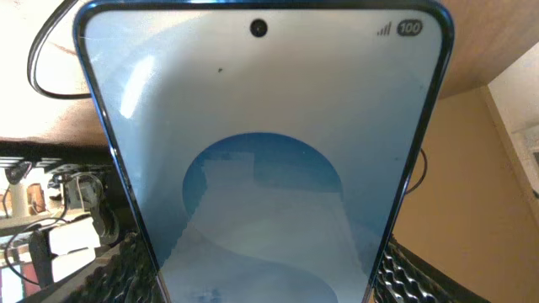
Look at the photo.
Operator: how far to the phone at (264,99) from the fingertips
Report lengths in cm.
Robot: around 5.6 cm
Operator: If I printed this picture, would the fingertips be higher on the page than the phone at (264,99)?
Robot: no
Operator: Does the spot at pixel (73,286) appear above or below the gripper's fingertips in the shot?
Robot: below
